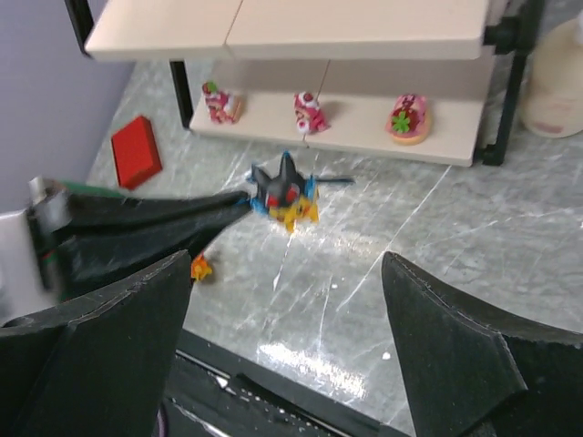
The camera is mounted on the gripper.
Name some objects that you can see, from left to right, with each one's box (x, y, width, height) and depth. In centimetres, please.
- two-tier wooden shelf: [68, 0, 476, 167], 30.2 cm
- red box: [111, 116, 51, 74], 67.1 cm
- orange toy figurine: [202, 81, 40, 43], 56.5 cm
- pink toy figurine: [294, 92, 36, 42], 49.7 cm
- orange toy figurine: [385, 94, 47, 52], 41.9 cm
- beige round container: [519, 12, 64, 125], 36.5 cm

